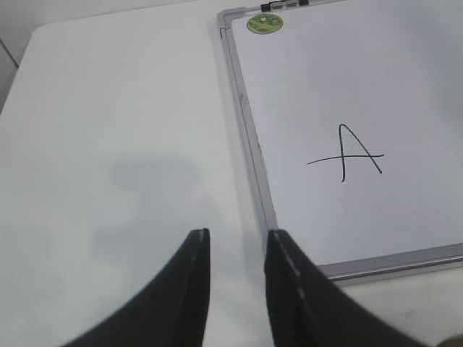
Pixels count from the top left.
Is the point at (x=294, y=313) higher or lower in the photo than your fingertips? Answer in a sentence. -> In the photo, the point at (x=294, y=313) appears lower than the fingertips.
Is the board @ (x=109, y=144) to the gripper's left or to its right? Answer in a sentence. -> That's left.
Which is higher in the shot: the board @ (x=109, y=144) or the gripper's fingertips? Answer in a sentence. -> The board @ (x=109, y=144) is higher in the shot.
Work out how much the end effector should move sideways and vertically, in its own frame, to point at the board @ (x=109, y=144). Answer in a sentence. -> It's 5.9 in left and 2.3 in down in the gripper's frame.
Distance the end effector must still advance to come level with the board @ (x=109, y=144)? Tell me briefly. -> 12.1 in more.
